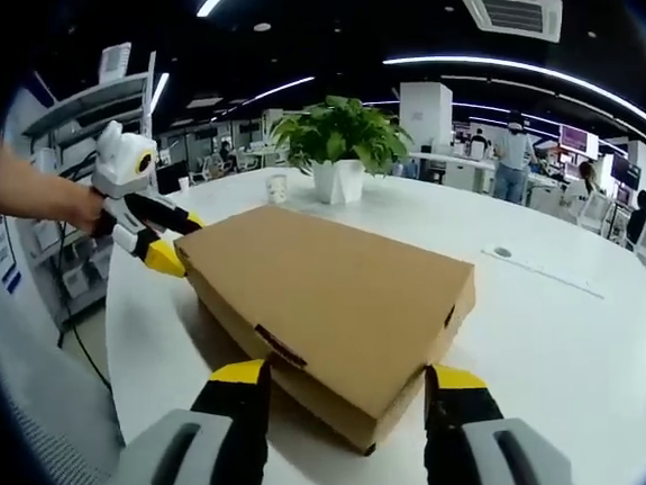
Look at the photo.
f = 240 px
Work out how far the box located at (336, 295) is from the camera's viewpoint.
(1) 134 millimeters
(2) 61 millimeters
1

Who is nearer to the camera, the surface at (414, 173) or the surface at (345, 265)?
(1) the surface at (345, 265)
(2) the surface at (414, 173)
1

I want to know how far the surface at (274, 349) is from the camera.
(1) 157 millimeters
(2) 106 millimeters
2

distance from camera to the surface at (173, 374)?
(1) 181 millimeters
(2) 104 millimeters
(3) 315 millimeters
1

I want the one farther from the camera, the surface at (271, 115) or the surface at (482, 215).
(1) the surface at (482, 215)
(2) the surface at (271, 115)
2

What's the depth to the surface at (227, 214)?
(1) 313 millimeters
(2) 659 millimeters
2

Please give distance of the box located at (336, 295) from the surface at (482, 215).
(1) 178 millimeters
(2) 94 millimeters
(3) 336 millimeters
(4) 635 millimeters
4

